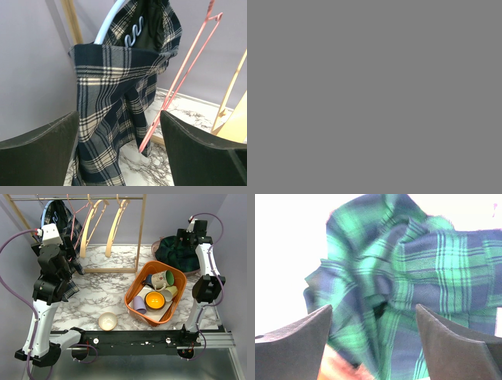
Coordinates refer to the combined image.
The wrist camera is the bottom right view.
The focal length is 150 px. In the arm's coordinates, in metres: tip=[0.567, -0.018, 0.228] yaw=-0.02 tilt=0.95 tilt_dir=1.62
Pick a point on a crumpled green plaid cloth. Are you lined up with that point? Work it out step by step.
Crumpled green plaid cloth: at (409, 279)
Spot straight below the gripper: (382, 304)
Offset right in the picture ≈ 0.044 m
Offset up in the picture ≈ 0.038 m
Picture right, in the arm's axes = (cos(yaw), sin(yaw)) = (cos(-0.02), sin(-0.02)) = (1.000, -0.020)
Picture up, in the arm's axes = (-sin(yaw), cos(yaw)) = (0.020, 1.000)
Move = offset right × picture right + offset up × picture up = 0.044 × (1.000, -0.020) + 0.038 × (0.020, 1.000) = (0.045, 0.037) m
Target = tip + move = (0.567, -0.018) + (0.045, 0.037) = (0.612, 0.019) m
Length of the move = √(0.045² + 0.037²) = 0.058 m
Lined up (within 0.02 m)? 0.058 ≥ 0.02, so no
